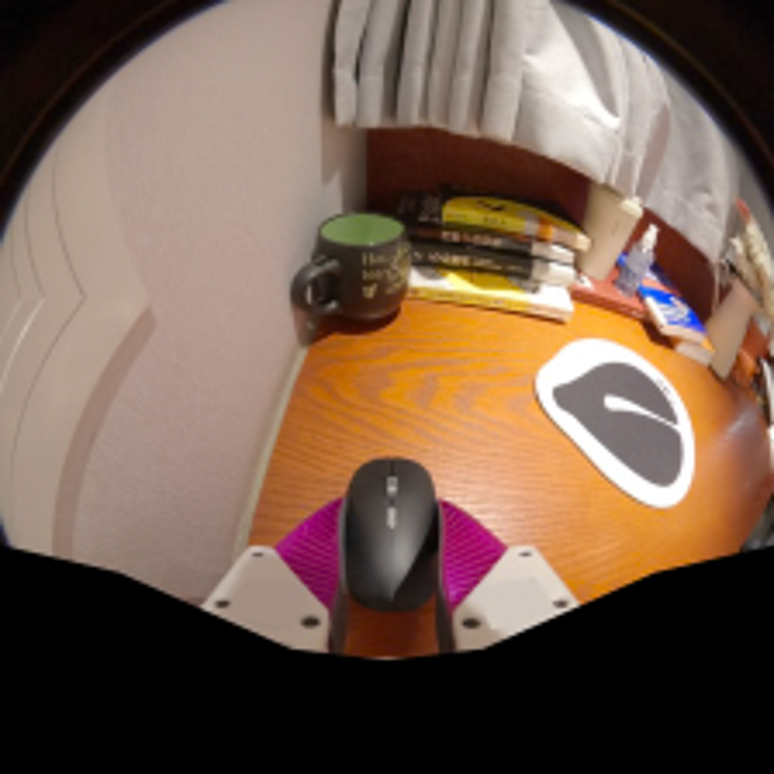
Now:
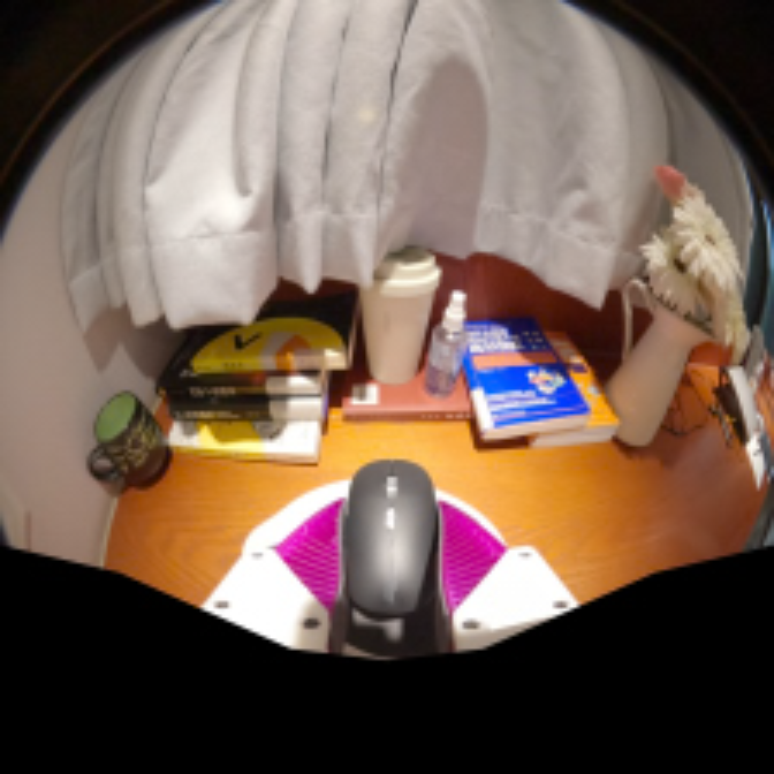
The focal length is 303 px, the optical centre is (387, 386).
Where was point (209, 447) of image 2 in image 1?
[463, 290]
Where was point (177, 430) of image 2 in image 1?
[414, 272]
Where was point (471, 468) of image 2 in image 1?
[653, 354]
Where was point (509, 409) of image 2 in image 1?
[670, 316]
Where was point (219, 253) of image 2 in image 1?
[599, 134]
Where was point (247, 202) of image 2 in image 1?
[616, 120]
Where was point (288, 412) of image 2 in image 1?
[547, 274]
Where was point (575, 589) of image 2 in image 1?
[712, 453]
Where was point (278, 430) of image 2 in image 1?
[536, 287]
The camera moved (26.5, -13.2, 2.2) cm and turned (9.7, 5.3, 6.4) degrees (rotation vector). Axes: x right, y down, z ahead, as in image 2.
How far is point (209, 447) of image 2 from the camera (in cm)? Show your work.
Same point in image 1: (463, 290)
Lens distortion: too large to triangulate
Depth by eye ~ 31.8 cm
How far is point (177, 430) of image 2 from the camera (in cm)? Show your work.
Same point in image 1: (414, 272)
Lens distortion: too large to triangulate
Depth by eye ~ 33.0 cm
